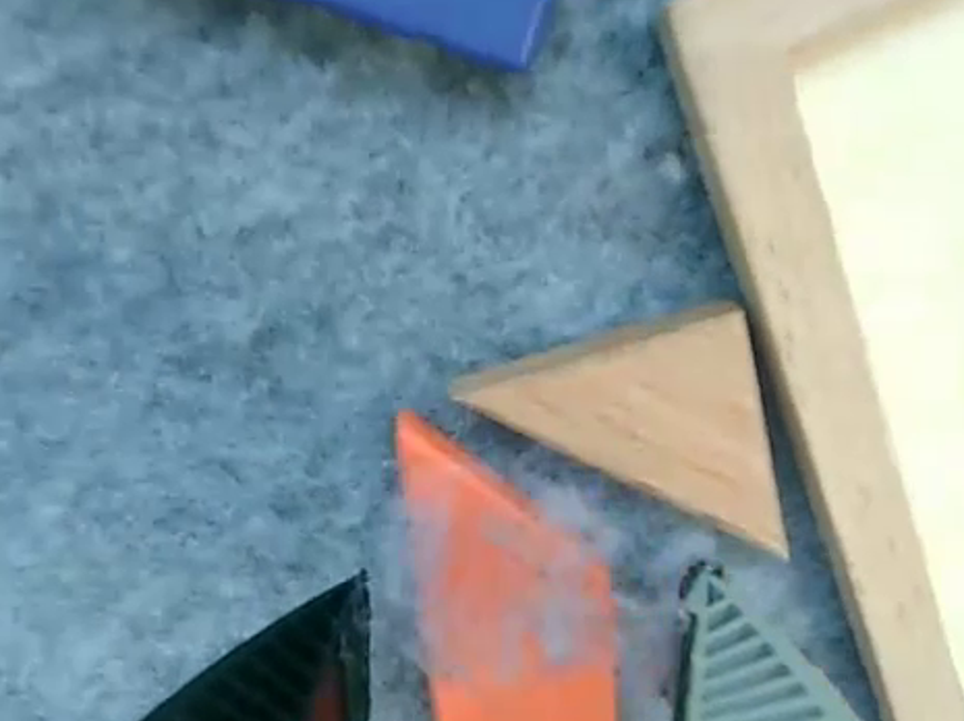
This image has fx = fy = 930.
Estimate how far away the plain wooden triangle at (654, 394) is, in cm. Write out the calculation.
Real size ≈ 2.1 cm
Endpoints: (615, 477), (696, 309)
Size in the image = √((696 - 615)² + (477 - 309)²) = 187 px
Distance = focal length · real size / size in the image = 930 · 2.1 / 187 = 10.4 cm
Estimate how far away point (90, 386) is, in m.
0.116
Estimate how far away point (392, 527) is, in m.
0.123
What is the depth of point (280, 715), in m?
0.103
